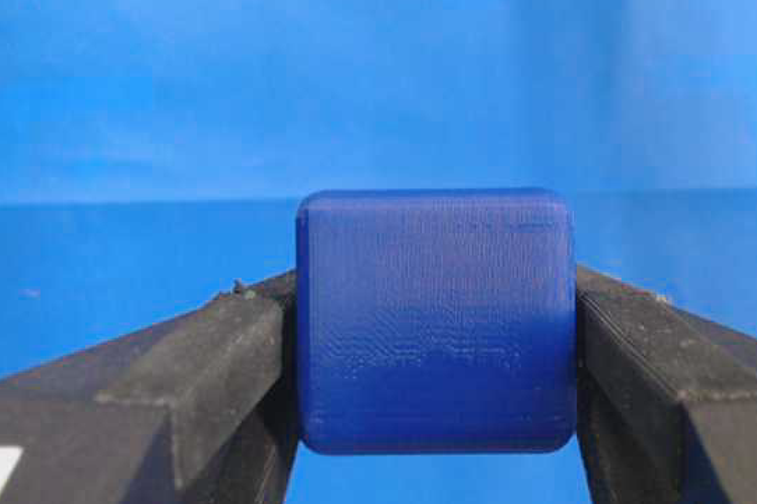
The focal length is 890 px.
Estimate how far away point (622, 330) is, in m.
0.121
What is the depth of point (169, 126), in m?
0.390
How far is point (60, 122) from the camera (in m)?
0.388
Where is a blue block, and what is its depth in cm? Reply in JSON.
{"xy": [437, 307], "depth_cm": 13.5}
